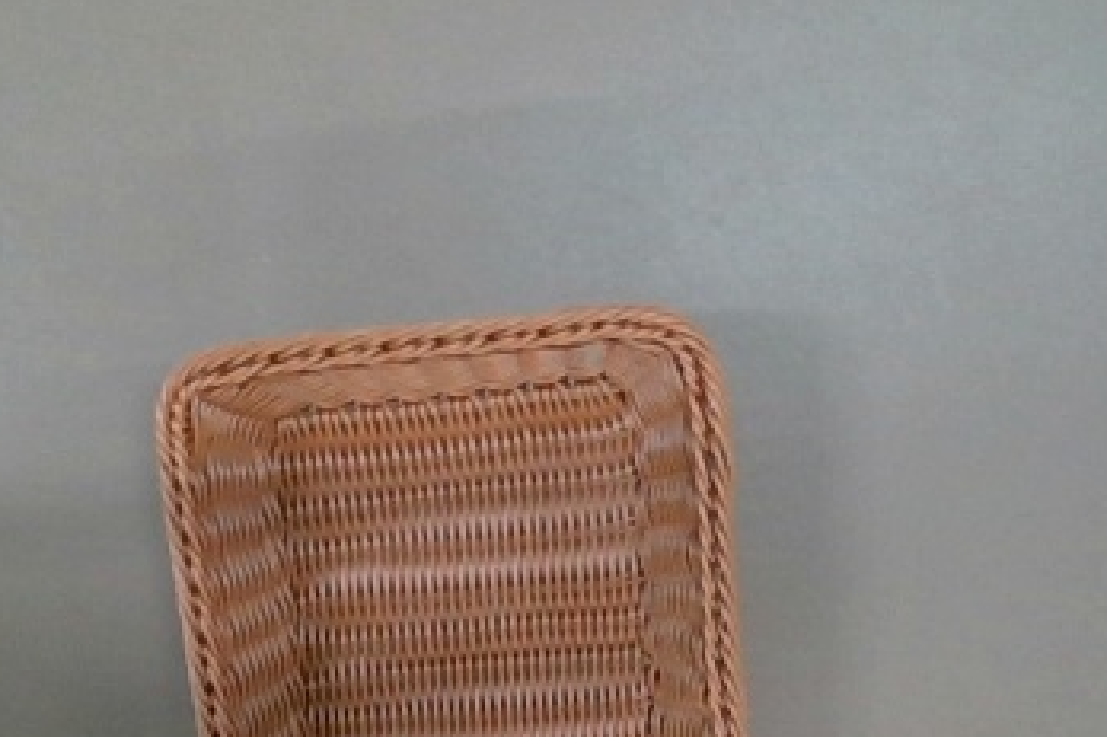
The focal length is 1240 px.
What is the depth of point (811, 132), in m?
0.557
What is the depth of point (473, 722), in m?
0.605
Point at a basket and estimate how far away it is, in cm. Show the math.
Pixel: (448, 534)
Edges: (198, 713), (738, 668)
Size in the image = √((738 − 198)² + (713 − 668)²) = 542 px
Real size ≈ 24.1 cm
Depth = focal length × real size / size in the image = 1240 × 24.1 / 542 = 55.1 cm
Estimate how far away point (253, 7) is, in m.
0.555
